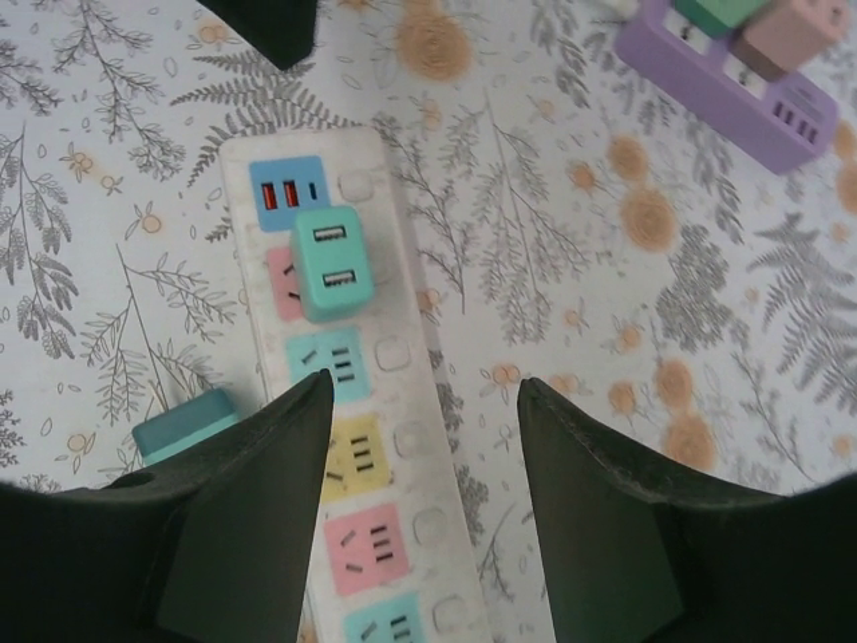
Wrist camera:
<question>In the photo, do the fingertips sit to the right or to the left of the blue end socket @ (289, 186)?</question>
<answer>Right.</answer>
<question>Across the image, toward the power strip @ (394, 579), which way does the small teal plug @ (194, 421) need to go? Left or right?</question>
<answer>Right.</answer>
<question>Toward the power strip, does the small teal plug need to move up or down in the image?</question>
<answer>Down.</answer>
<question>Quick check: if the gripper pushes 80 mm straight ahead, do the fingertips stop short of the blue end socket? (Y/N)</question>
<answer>Y.</answer>
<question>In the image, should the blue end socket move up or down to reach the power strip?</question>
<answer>Down.</answer>
